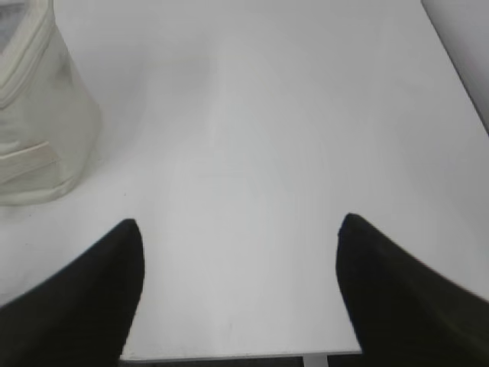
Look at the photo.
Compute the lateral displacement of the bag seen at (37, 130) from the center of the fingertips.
Roughly 16.2 centimetres left for the bag seen at (37, 130).

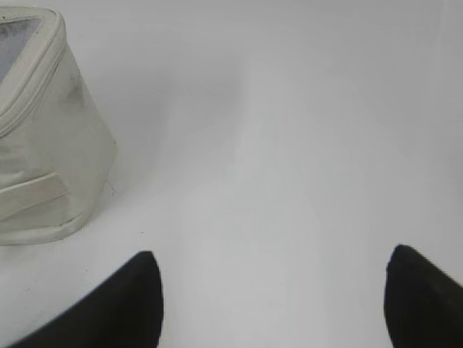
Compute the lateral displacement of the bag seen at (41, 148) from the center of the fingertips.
Roughly 16.1 centimetres left for the bag seen at (41, 148).

